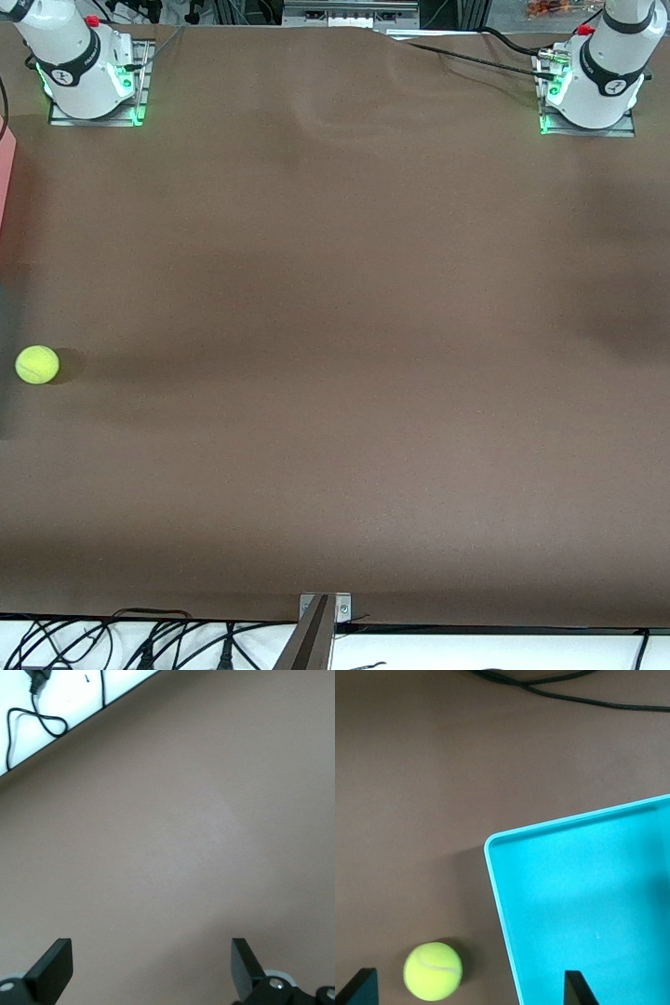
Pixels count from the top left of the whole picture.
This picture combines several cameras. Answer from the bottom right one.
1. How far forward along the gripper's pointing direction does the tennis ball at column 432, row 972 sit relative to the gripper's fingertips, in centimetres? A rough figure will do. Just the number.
19
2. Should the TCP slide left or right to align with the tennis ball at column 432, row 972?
left
